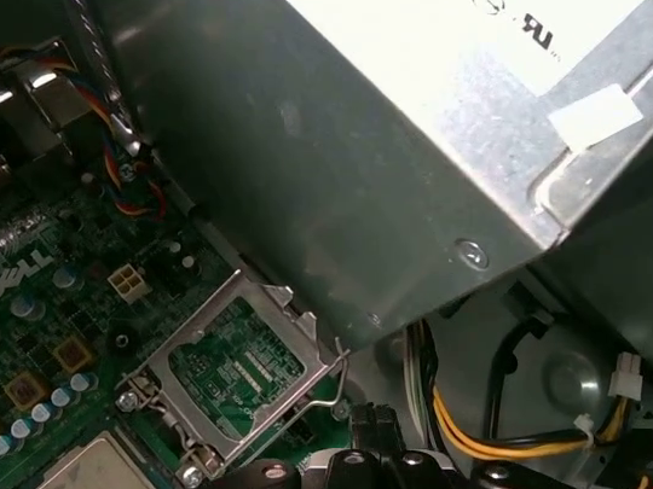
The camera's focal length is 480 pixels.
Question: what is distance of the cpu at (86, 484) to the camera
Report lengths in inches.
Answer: Maybe 6.4 in.

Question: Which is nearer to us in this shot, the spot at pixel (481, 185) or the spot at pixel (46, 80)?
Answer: Should be the spot at pixel (481, 185).

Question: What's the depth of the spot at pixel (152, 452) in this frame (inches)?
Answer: It's 6.8 in away.

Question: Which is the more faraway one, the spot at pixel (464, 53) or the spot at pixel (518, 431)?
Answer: Looks like the spot at pixel (518, 431).

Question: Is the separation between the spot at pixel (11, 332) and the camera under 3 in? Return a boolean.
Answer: false

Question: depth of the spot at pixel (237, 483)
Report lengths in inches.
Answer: The camera is 3.9 in from the spot at pixel (237, 483).

